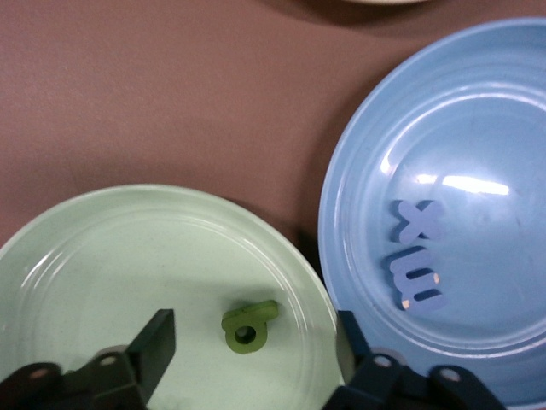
Operator: How far do the arm's fingertips sit from the blue plate located at (450, 131)? Answer in a sentence.
Robot: The blue plate located at (450, 131) is 14.8 centimeters away.
